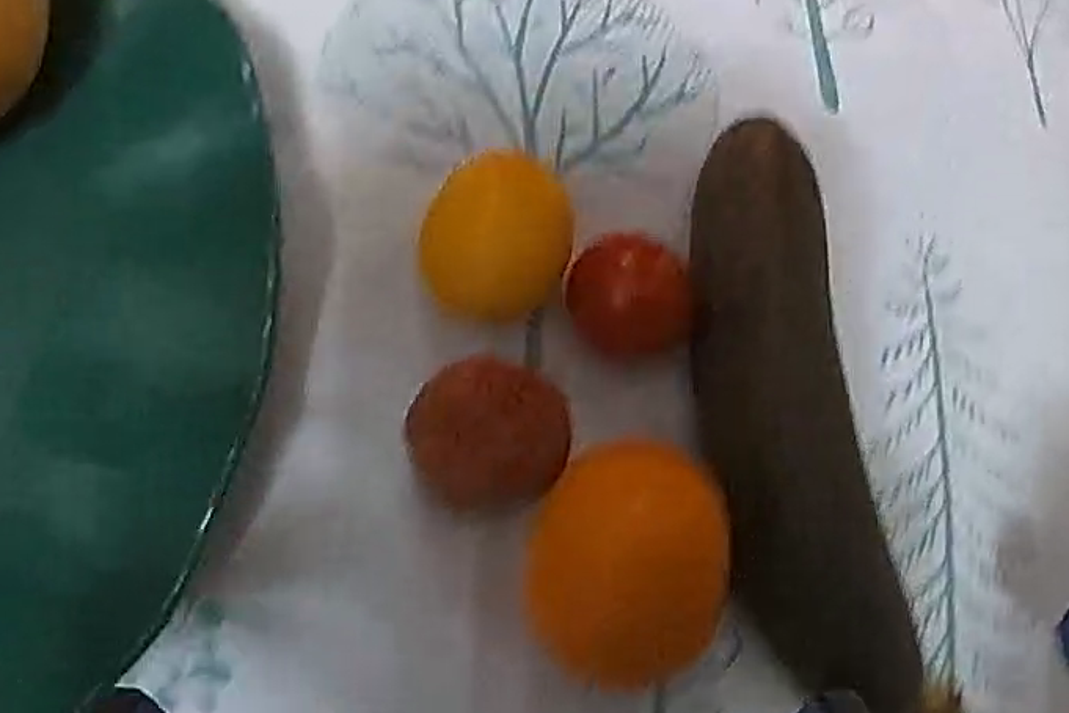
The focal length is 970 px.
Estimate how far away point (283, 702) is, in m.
0.184
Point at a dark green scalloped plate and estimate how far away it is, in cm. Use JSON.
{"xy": [94, 335], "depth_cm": 18.4}
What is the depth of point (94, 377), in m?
0.181
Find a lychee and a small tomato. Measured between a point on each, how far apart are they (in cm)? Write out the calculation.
Lychee: pixel (484, 437), depth ≈ 17.8 cm
Small tomato: pixel (623, 297), depth ≈ 19.5 cm
Difference across the image ≈ 4.1 cm
Depth difference = 19.5 - 17.8 = 1.7 cm
Distance = √(difference across the image² + depth difference²) = √(4.1² + 1.7²) = 4.4 cm
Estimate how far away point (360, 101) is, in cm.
21.6
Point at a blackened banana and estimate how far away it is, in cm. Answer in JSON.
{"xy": [796, 429], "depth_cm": 18.6}
